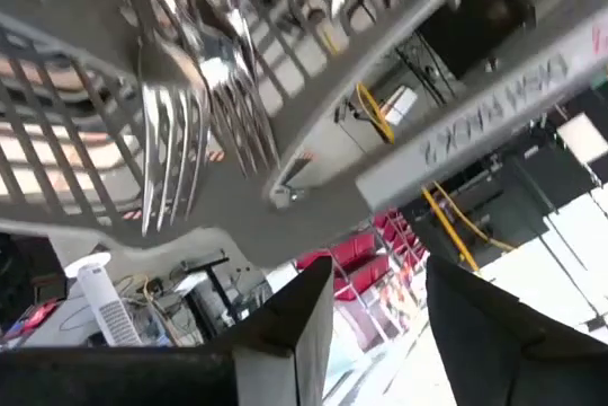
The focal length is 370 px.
Sideways distance, fingertips to the caddy handle @ [509, 96]?
a. right: 4 centimetres
b. left: 4 centimetres
Answer: a
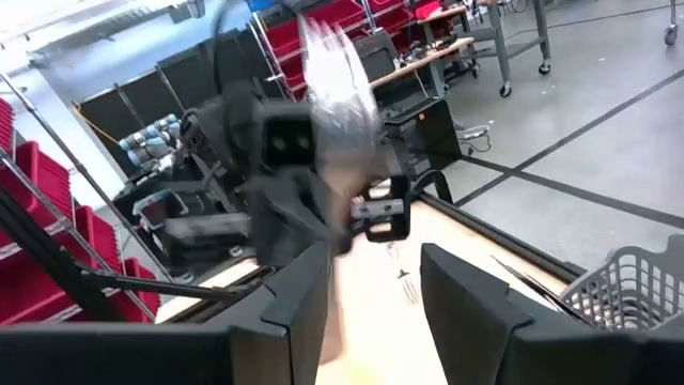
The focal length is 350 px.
Sideways distance, fingertips to the caddy @ [635, 280]?
a. right: 28 centimetres
b. left: 28 centimetres
Answer: a
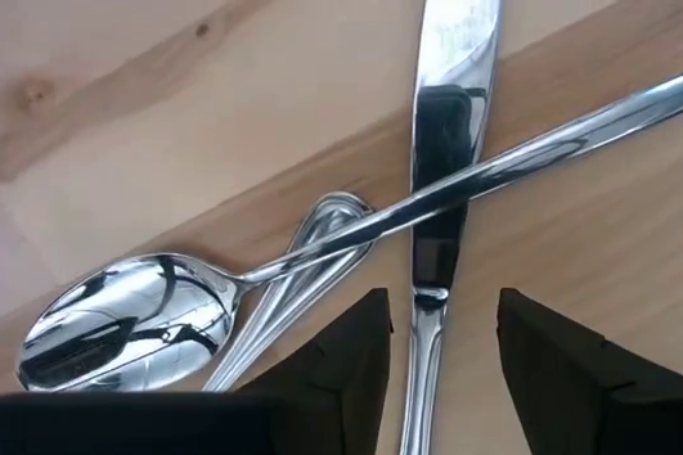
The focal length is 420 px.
Sideways distance, fingertips to the spoon @ [374, 219] (cm)?
Answer: Left: 2 centimetres.
